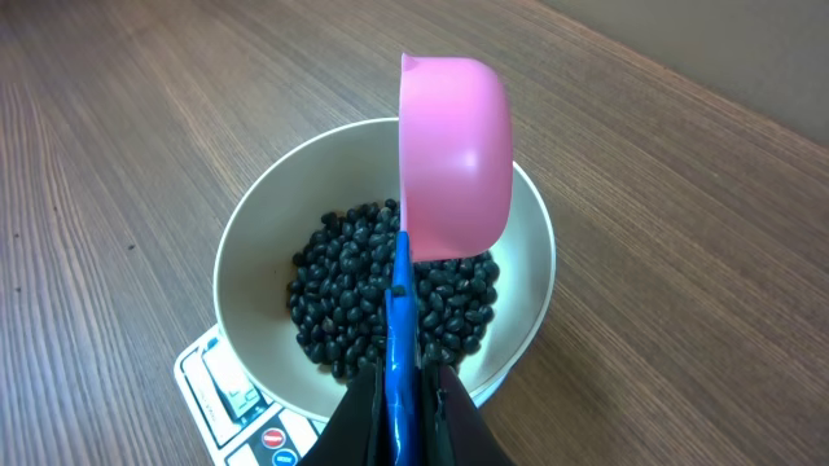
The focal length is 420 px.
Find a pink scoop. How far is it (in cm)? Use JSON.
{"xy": [456, 130], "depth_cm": 12.7}
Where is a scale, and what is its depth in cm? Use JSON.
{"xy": [257, 434], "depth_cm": 24.9}
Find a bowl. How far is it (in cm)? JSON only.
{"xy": [334, 174], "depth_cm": 26.3}
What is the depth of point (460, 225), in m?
0.14
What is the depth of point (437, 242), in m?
0.14
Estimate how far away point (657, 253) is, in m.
0.29
